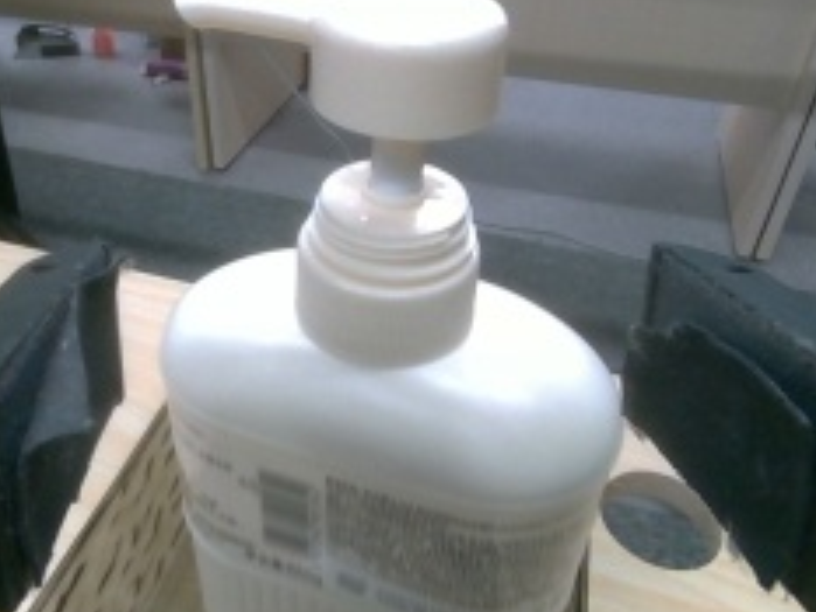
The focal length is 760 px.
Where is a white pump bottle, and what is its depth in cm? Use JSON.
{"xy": [390, 431], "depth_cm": 14.1}
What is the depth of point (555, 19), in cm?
136.3
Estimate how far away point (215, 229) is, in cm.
165.2
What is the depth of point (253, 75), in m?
1.811
